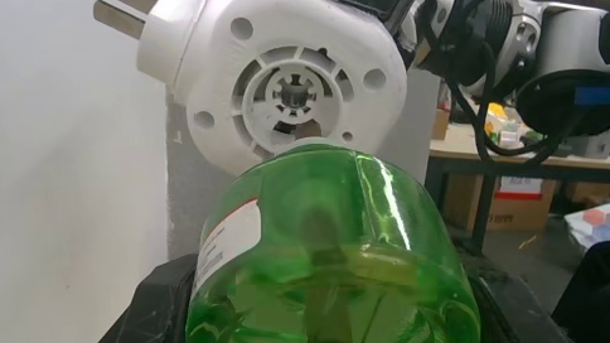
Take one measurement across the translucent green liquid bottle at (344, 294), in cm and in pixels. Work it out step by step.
True size: about 3.9 cm
Edges: (199, 269), (478, 318)
Size in the image = sqrt((478 - 199)^2 + (318 - 269)^2) = 283 px
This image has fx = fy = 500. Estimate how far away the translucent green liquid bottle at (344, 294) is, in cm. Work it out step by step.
Distance from the camera = focal length * true size / size in the image = 500 * 3.9 / 283 = 6.9 cm
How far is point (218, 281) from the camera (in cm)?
6.7
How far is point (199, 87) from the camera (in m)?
0.14
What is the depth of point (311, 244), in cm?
6.5
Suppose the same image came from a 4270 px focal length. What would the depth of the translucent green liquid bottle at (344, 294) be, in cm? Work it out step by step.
Distance from the camera = focal length * true size / size in the image = 4270 * 3.9 / 283 = 58.8 cm
